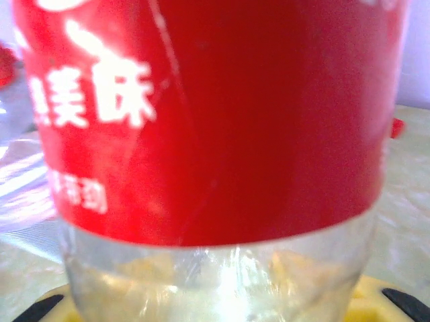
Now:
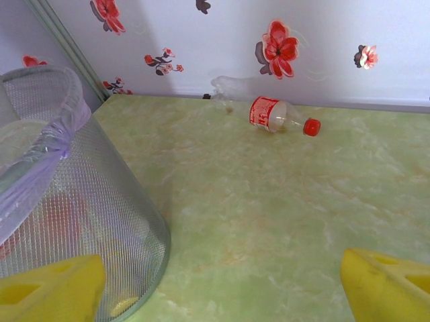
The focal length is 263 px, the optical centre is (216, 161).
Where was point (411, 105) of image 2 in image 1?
out of view
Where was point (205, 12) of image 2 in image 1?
out of view
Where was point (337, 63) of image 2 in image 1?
out of view
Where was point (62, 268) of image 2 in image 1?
on the gripper
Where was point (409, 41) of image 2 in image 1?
out of view
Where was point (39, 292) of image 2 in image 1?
on the gripper
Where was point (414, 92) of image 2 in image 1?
out of view
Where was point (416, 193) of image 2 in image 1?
out of view
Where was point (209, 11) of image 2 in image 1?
out of view
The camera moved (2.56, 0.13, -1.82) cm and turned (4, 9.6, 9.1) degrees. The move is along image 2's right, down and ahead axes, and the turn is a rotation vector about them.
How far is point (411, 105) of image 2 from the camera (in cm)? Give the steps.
In image 1: out of view, so can't triangulate
Depth ≈ 48.1 cm
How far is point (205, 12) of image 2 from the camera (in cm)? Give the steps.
In image 1: out of view, so can't triangulate
Depth ≈ 51.9 cm
